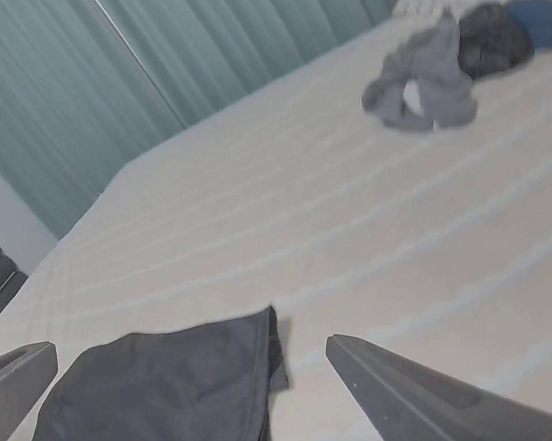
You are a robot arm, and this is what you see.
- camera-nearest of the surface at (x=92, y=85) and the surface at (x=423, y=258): The surface at (x=423, y=258)
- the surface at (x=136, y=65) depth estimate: 1.42 meters
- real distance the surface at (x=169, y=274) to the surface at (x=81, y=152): 1.75 meters
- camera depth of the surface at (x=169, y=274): 0.46 meters
